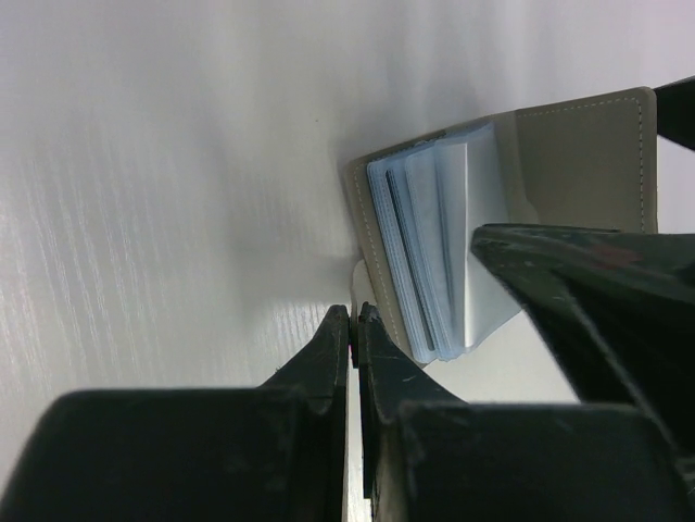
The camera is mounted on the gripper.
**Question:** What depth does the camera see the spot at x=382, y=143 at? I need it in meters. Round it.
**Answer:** About 0.18 metres.

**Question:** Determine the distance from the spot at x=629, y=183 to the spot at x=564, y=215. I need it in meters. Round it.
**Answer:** About 0.03 metres.

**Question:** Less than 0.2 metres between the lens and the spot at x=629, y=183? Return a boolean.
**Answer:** True

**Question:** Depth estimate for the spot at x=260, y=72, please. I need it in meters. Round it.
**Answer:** About 0.15 metres.

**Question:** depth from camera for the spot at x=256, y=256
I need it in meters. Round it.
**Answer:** About 0.16 metres.

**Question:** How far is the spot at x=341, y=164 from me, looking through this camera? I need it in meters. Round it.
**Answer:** About 0.18 metres.

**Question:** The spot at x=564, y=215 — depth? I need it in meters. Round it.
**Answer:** About 0.18 metres.

